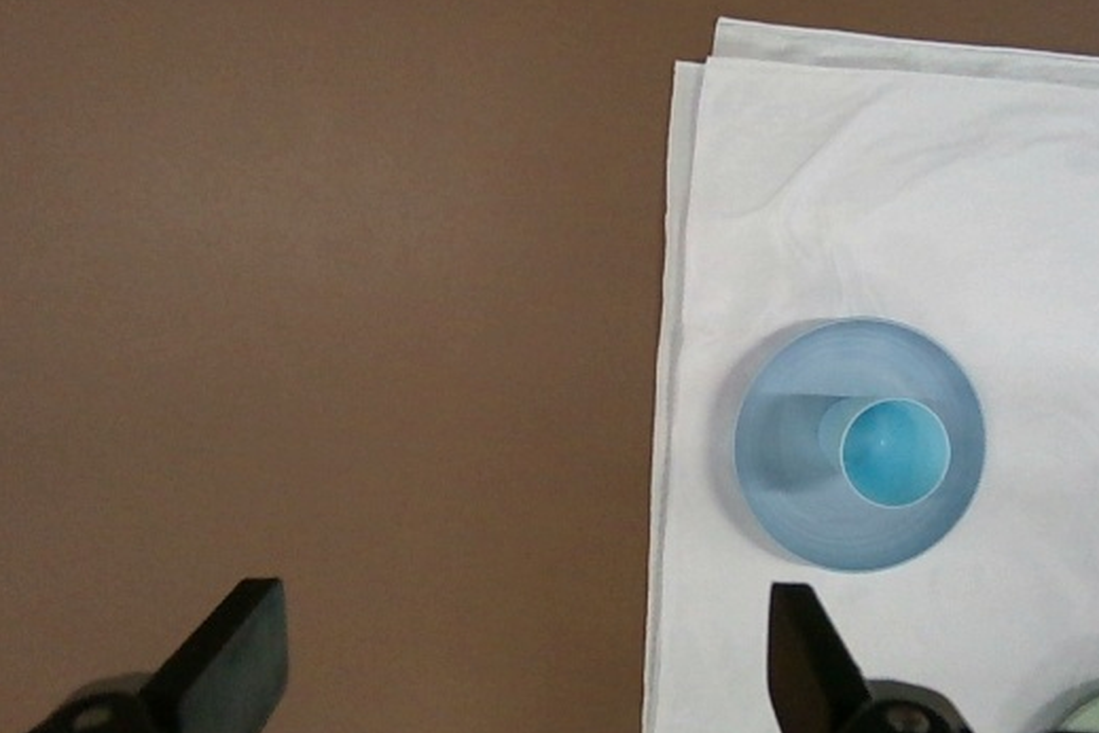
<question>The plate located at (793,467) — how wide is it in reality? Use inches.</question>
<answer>7.7 inches</answer>
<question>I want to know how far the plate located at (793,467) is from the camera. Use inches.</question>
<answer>25.2 inches</answer>
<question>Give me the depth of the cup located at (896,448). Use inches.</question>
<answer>23.7 inches</answer>
